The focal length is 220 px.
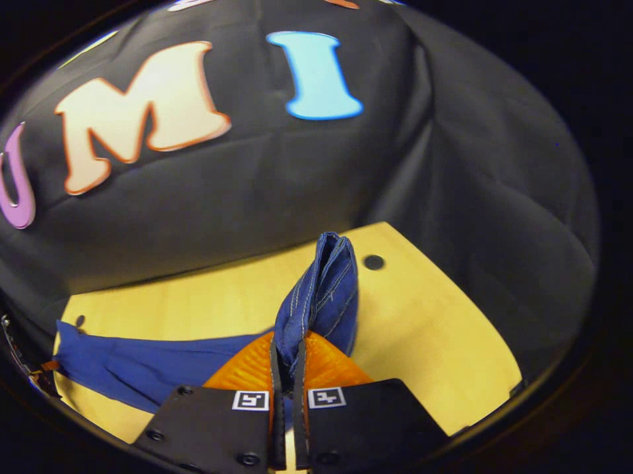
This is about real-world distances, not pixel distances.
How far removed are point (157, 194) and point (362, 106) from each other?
1.432 ft

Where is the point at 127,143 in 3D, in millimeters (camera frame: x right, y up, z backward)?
(-295, 179, -203)

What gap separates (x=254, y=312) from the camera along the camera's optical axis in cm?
35.7

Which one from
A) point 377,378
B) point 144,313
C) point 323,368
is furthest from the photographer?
point 144,313

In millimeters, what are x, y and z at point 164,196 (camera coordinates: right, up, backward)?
(-261, 84, -292)

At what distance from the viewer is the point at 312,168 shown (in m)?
0.389

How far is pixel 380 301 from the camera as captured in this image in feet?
1.202

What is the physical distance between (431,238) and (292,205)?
1.704 ft

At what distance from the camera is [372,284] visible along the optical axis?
1.325 ft

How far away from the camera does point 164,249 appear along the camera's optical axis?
1.153ft

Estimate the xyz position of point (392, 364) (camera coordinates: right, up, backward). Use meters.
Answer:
(0.129, -0.222, -0.259)

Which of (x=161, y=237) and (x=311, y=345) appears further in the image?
(x=161, y=237)

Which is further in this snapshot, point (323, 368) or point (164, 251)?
point (164, 251)

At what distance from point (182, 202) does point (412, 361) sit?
0.500m

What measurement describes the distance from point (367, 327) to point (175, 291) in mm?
422

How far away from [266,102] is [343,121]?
155 millimetres

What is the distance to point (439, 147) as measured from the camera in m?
0.482

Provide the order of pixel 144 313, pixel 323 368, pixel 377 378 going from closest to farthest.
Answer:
1. pixel 323 368
2. pixel 377 378
3. pixel 144 313

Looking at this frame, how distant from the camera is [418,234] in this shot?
2.247ft

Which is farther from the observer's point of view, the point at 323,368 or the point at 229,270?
the point at 229,270

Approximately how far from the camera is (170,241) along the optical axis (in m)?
0.349

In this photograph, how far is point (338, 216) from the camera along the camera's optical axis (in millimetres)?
496

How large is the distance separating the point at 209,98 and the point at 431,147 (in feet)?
1.797
